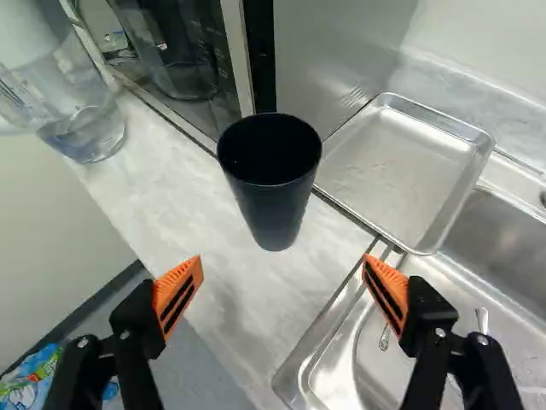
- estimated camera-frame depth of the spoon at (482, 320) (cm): 42.4
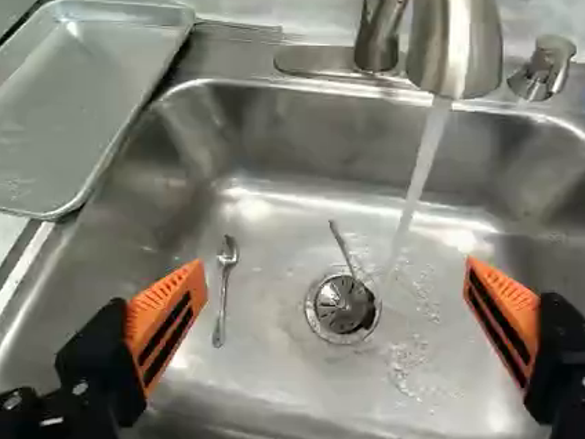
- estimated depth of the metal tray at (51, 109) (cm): 42.0
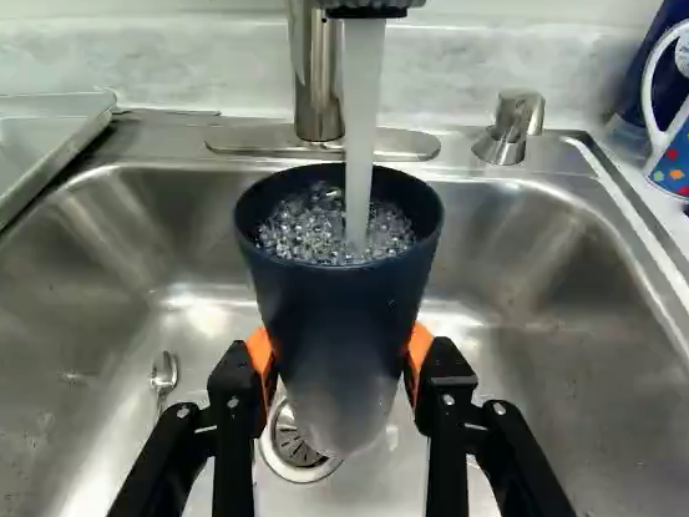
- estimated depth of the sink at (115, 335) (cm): 35.6
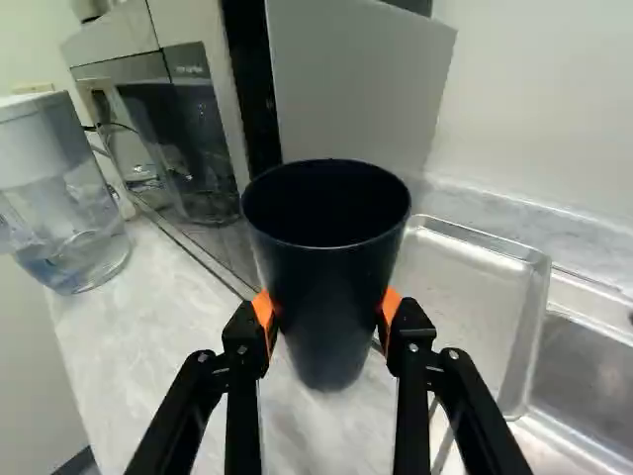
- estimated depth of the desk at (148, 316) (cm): 32.7
